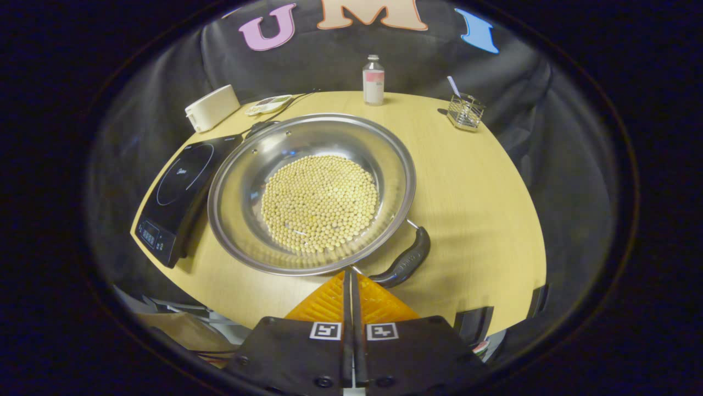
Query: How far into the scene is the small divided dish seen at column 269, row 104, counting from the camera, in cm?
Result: 52.0 cm
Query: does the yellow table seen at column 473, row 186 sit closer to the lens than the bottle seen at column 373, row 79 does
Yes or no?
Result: Yes
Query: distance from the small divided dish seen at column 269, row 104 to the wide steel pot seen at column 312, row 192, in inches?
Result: 21.3 in
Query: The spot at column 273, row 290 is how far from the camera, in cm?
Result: 18.2 cm
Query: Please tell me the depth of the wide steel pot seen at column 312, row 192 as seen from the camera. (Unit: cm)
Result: 26.6 cm
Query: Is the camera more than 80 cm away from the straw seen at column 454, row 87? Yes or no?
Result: No
